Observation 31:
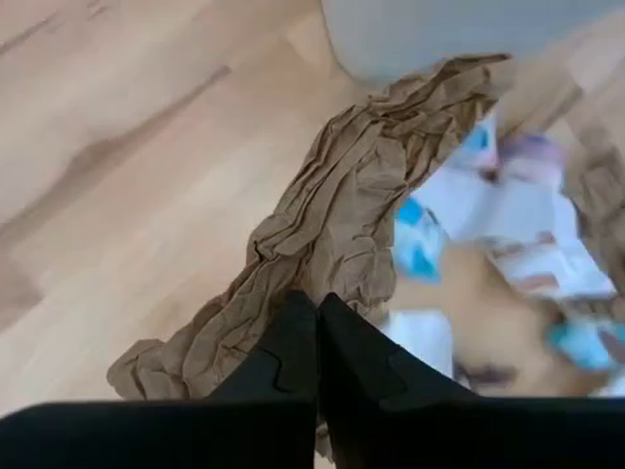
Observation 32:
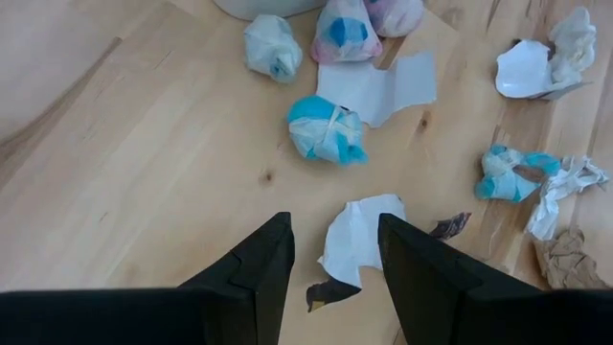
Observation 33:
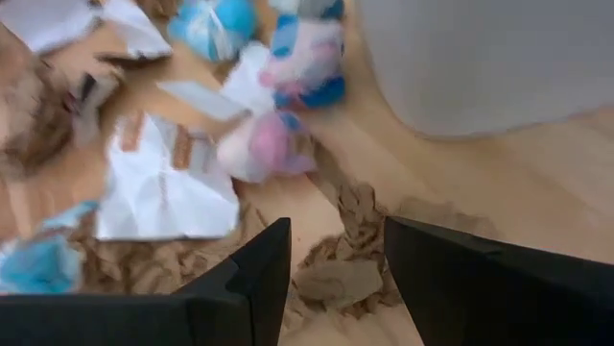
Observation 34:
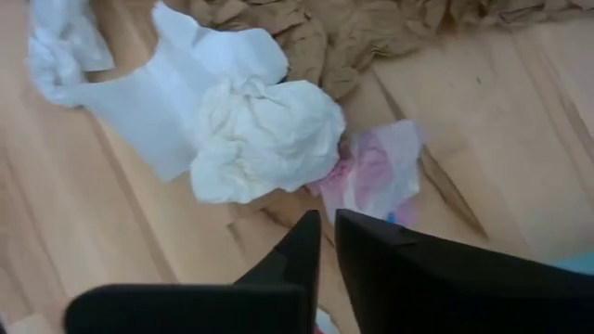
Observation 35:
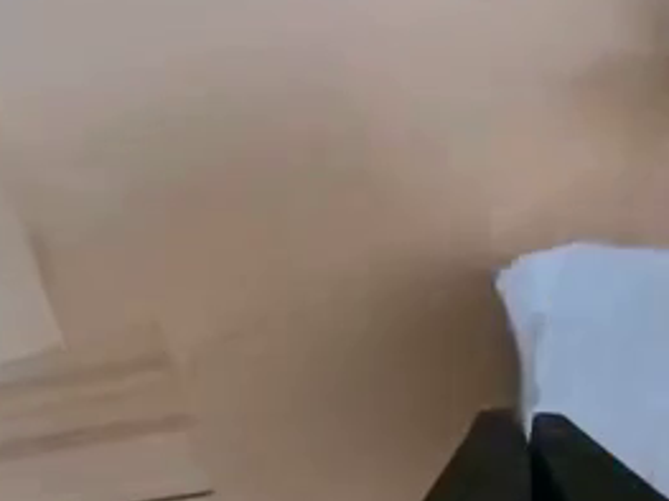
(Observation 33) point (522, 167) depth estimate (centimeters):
16
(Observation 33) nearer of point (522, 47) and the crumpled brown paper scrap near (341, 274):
crumpled brown paper scrap near (341, 274)
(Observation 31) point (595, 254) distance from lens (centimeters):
35
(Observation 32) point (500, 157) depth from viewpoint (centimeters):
25
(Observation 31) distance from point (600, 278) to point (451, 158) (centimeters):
14
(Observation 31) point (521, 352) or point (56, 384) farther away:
point (521, 352)
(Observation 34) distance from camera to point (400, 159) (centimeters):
14
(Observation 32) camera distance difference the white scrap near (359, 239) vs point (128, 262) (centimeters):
3
